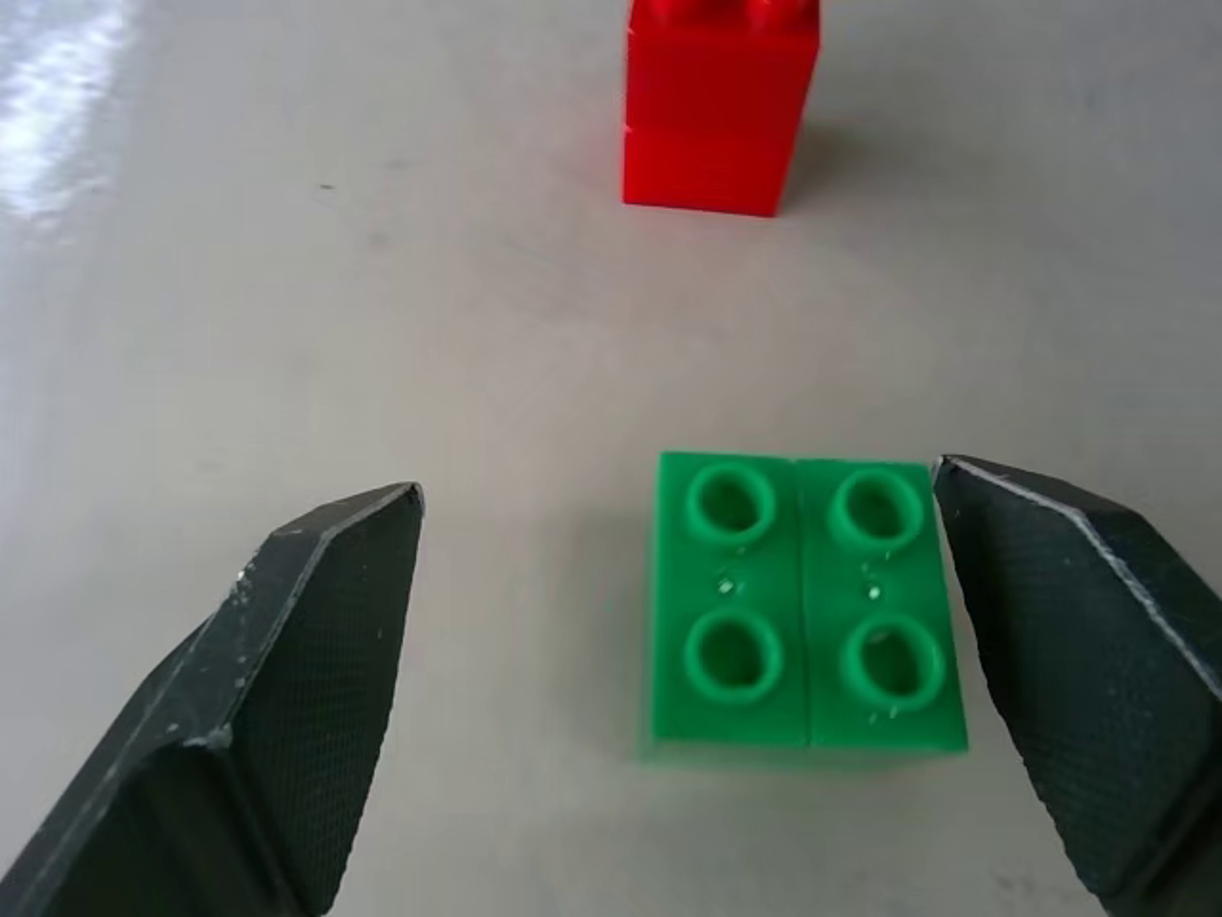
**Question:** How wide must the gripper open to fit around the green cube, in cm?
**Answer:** 3.3

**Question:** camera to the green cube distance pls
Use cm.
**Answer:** 8.4

